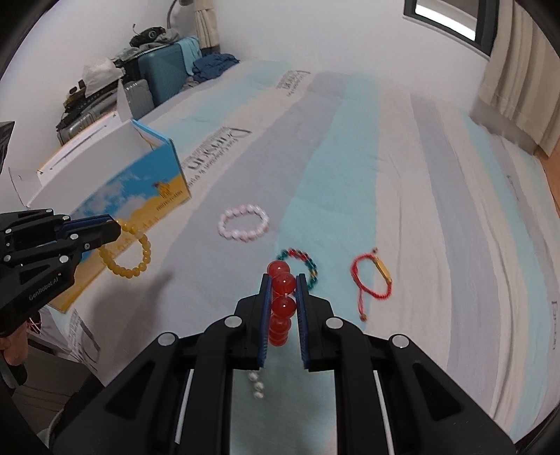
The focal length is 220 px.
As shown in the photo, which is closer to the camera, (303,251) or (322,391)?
(322,391)

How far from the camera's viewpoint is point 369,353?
0.062m

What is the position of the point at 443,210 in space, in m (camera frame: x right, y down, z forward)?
(0.338, -0.036, 0.369)

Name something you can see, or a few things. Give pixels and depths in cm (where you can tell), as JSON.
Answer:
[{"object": "gold bar", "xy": [383, 271], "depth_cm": 27.5}, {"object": "red bead bracelet", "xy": [282, 305]}]

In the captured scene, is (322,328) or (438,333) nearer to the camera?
(322,328)

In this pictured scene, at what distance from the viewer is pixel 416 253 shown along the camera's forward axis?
0.301 m

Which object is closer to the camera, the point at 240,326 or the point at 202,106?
the point at 240,326

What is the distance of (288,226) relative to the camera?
1.073ft

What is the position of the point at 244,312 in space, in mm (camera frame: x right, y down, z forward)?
(-17, 35, 84)

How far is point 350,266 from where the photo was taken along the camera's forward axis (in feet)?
0.938

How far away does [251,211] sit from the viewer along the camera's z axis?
1.114 feet

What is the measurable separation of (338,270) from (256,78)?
90.7 centimetres

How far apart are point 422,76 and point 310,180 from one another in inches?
37.31

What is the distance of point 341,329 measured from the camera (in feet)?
0.230

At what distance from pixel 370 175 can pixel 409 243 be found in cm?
17.5

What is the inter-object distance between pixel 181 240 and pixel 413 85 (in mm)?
1167

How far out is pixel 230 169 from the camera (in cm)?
41.3

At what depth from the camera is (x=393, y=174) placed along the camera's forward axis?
1.420 feet
